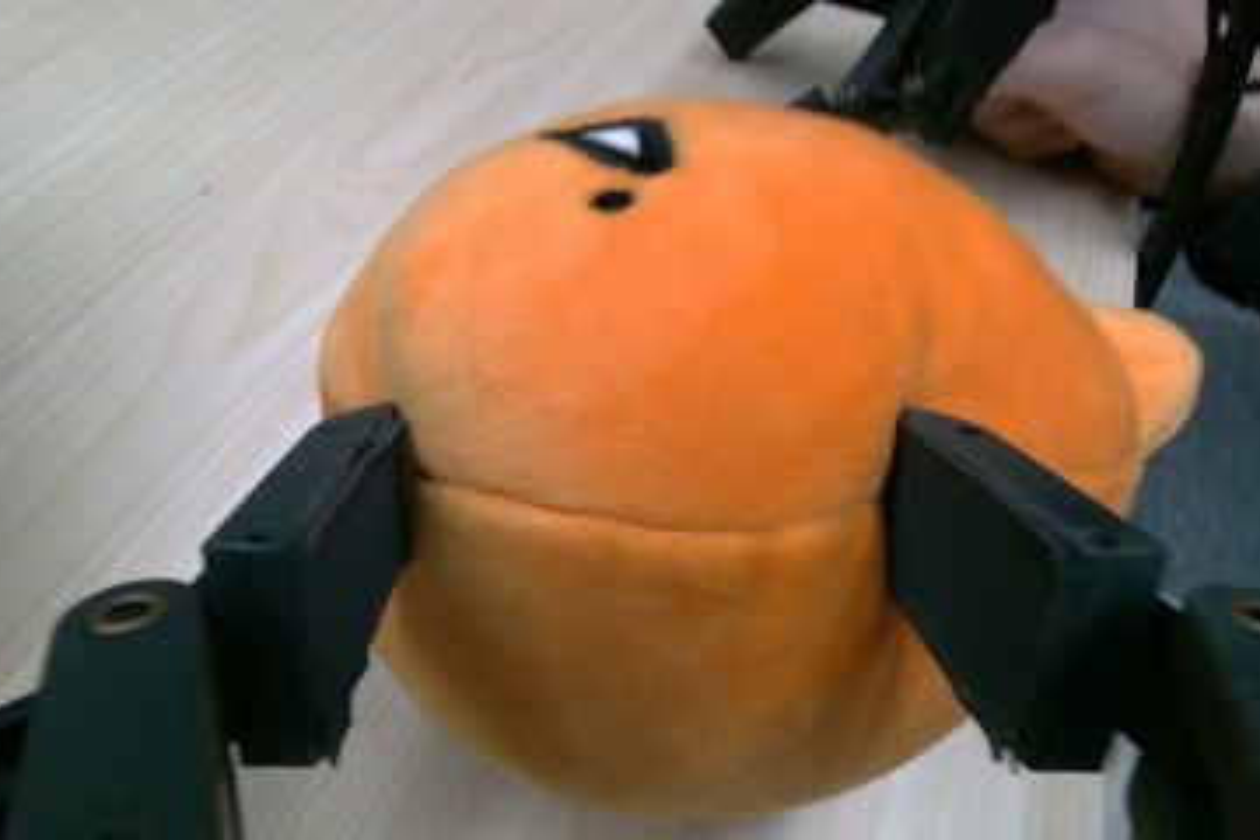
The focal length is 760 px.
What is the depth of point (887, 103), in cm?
22.9
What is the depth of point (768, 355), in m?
0.085
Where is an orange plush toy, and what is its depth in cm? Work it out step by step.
Location: (726, 435)
Edges: (494, 757), (904, 152)
Size in the image = sqrt((904 - 494)^2 + (757 - 152)^2) = 731 px
Real size: about 9.9 cm
Distance from the camera = focal length * real size / size in the image = 760 * 9.9 / 731 = 10.3 cm
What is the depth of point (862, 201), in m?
0.109
